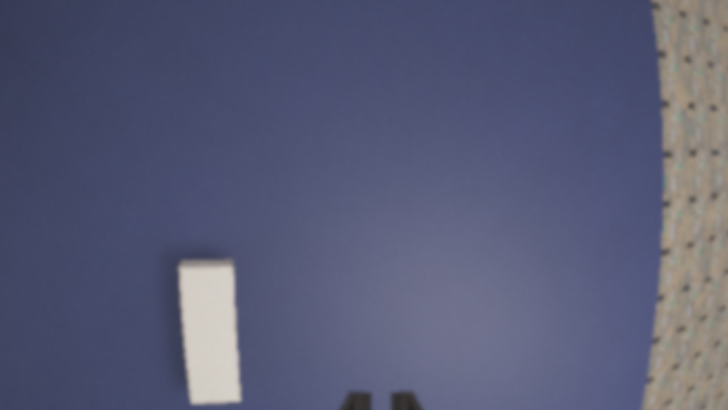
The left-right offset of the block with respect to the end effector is 3.9 inches left.
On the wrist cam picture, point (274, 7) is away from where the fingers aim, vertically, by 5.2 inches up.
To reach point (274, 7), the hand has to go left.
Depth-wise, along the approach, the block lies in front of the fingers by 4.9 inches.
